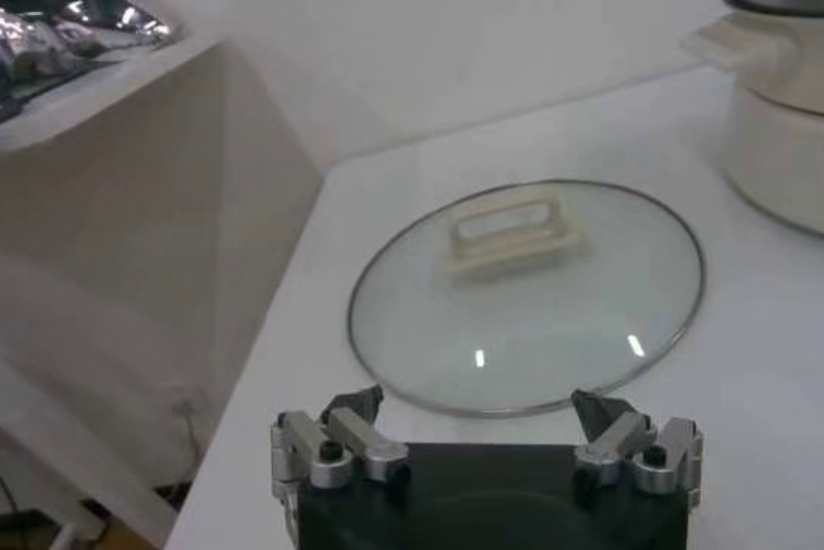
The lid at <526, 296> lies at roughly 15 in from the camera.
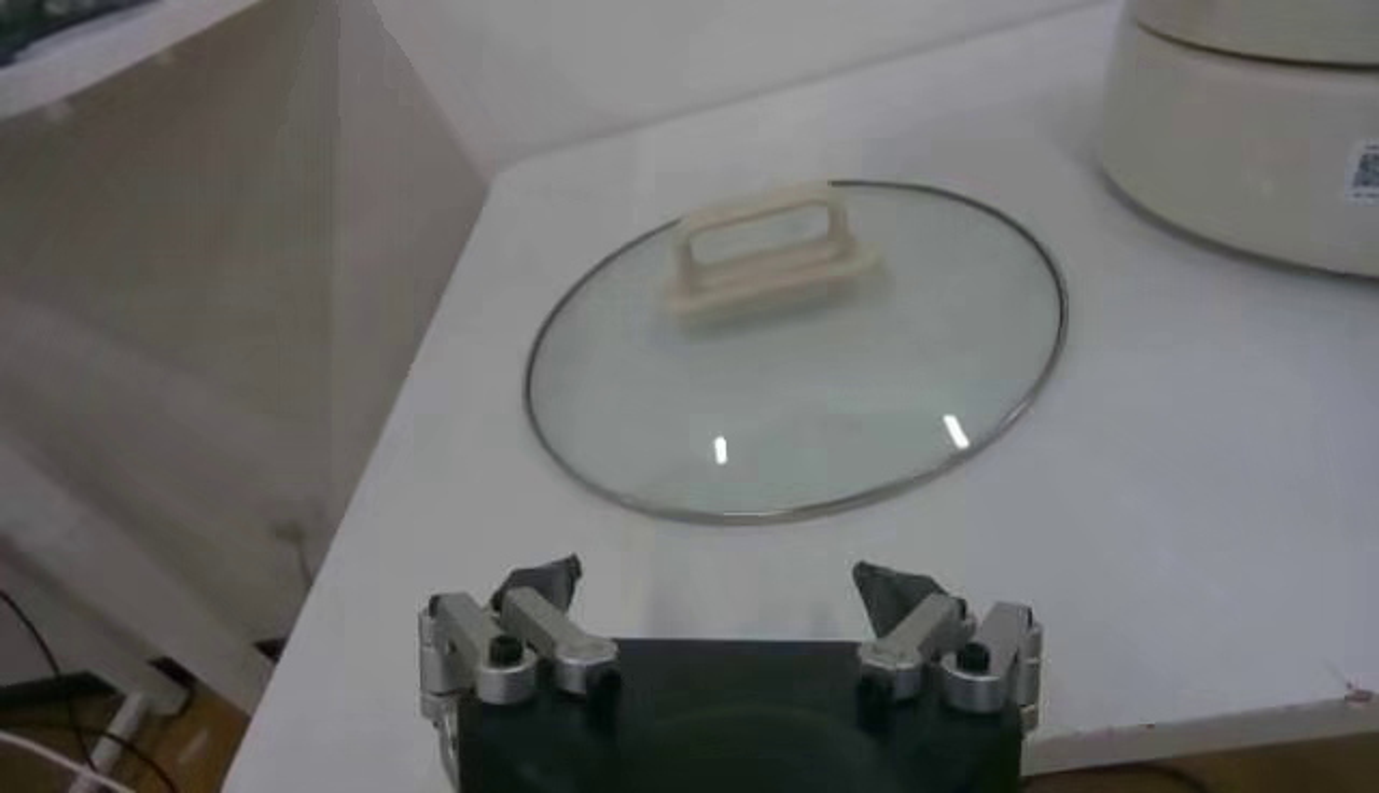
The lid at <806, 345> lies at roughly 14 in from the camera.
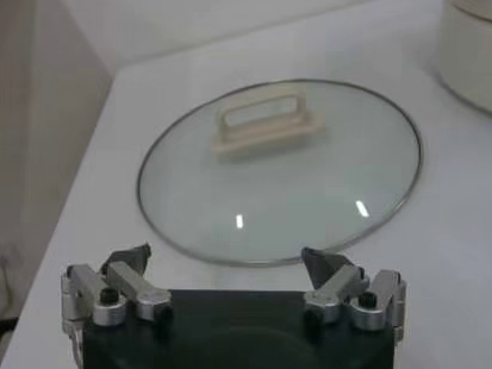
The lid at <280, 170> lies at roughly 15 in from the camera.
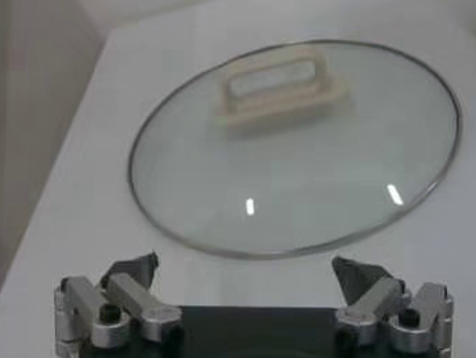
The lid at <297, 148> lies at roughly 15 in from the camera.
